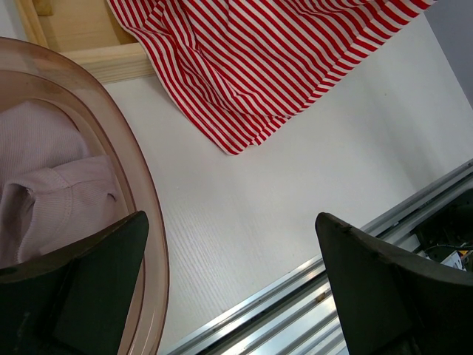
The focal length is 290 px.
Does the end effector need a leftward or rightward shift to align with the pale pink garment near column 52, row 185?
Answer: From what I can see, left.
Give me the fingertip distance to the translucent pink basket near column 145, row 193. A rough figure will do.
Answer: roughly 13 cm
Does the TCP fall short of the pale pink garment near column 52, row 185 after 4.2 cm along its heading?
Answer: Yes
